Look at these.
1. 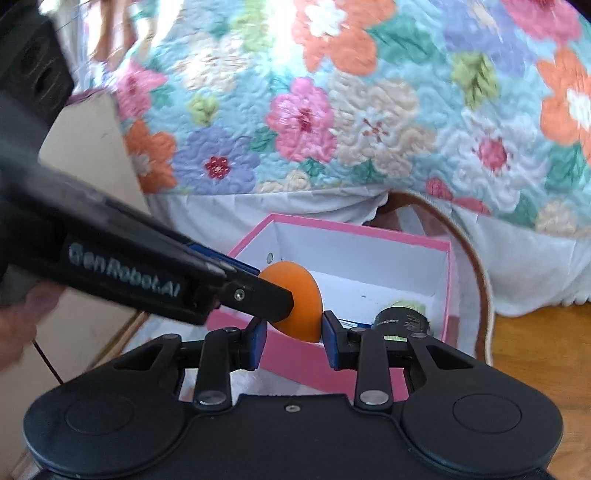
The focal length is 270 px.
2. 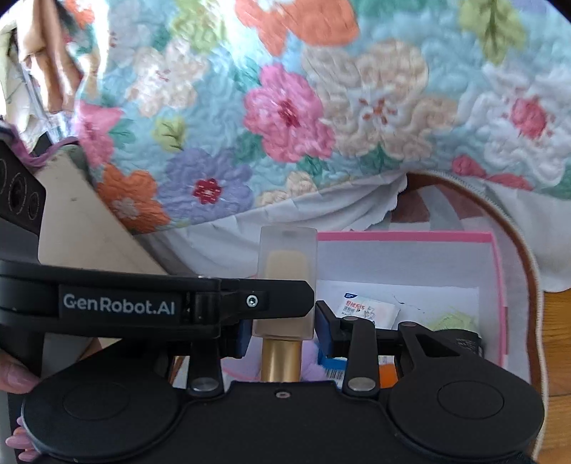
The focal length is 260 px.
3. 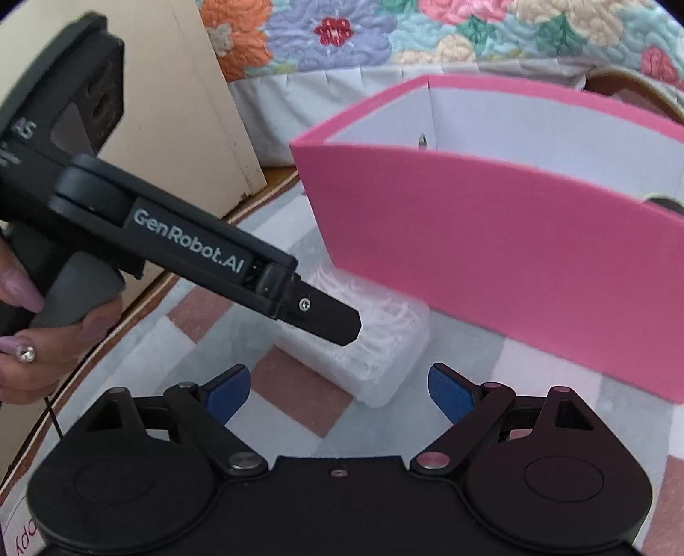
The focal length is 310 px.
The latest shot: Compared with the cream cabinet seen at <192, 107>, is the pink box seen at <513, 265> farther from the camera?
no
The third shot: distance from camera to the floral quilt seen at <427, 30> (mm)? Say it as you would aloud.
two hundred eighty millimetres
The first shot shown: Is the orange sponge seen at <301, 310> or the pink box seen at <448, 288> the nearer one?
the orange sponge
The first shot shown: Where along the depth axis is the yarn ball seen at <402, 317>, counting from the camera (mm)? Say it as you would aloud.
two hundred ninety-three millimetres
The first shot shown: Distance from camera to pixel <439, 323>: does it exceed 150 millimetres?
yes
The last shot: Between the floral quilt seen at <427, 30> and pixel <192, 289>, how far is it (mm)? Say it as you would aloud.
four hundred ten millimetres
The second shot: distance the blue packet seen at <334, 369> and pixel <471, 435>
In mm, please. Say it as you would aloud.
two hundred eighty-four millimetres
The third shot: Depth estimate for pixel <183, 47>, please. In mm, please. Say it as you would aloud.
two hundred forty-seven millimetres
